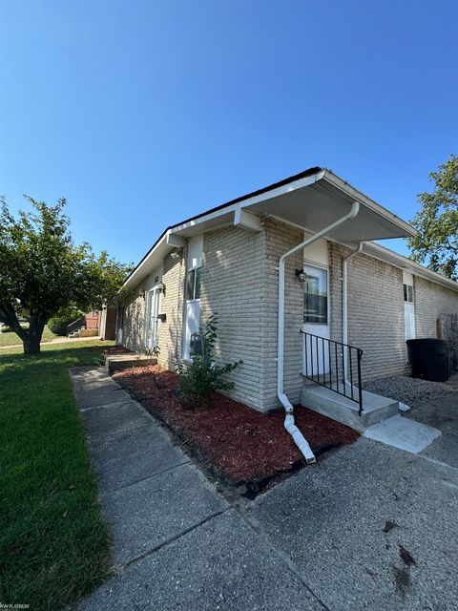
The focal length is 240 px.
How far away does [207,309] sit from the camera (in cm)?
551

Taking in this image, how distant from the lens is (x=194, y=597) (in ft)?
4.72

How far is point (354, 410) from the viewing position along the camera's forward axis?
12.0 ft

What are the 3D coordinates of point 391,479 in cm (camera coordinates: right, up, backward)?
(171, -183, -257)

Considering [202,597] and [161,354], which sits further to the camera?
[161,354]

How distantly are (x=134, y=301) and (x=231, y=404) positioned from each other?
10.4m

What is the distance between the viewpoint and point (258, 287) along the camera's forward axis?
4.20m

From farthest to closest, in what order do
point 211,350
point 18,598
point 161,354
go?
point 161,354
point 211,350
point 18,598

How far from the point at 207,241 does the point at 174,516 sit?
499 centimetres

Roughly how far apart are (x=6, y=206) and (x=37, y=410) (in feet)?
38.2

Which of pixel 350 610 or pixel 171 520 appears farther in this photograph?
pixel 171 520

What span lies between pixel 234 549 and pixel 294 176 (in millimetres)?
3851

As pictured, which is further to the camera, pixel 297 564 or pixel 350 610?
pixel 297 564

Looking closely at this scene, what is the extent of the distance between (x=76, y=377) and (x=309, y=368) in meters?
6.26

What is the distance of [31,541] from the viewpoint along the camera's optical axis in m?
1.71

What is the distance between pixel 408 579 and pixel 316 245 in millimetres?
4729

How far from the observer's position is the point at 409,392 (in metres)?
5.56

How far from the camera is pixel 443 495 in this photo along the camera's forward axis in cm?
235

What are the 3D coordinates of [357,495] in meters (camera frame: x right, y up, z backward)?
(1.23, -1.82, -2.34)

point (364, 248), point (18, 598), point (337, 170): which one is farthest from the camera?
point (364, 248)

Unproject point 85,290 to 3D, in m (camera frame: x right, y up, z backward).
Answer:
(-7.59, 0.78, -12.92)

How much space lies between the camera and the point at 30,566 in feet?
5.06

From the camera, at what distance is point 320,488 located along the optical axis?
242 centimetres
